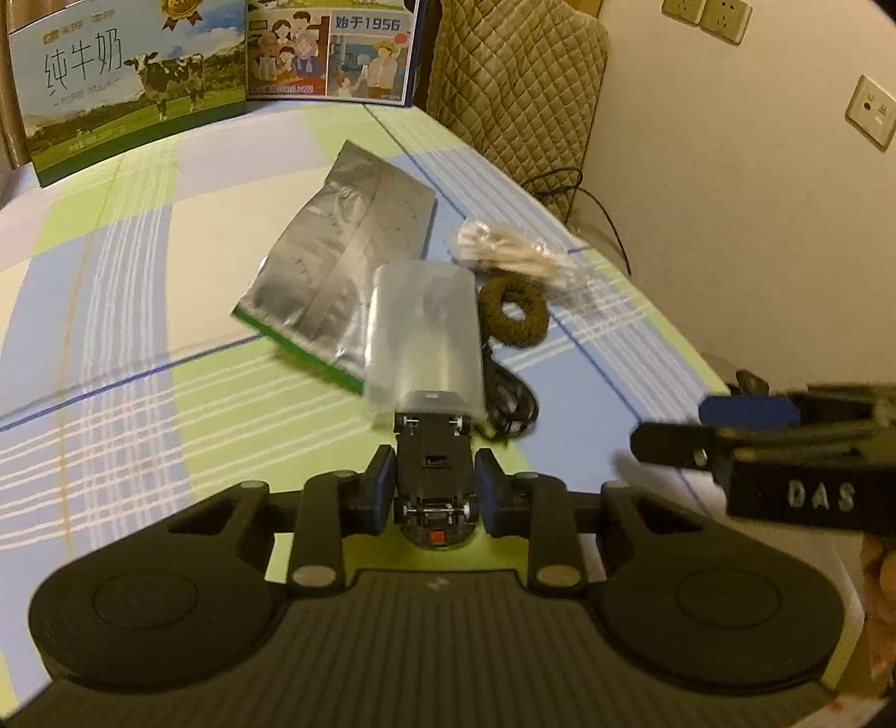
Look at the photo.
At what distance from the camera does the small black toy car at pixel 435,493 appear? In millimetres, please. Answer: 144
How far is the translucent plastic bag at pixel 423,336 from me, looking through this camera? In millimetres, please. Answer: 188
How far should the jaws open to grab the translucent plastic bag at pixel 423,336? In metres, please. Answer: 0.052
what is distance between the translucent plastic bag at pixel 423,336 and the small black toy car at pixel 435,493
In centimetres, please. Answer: 7.3
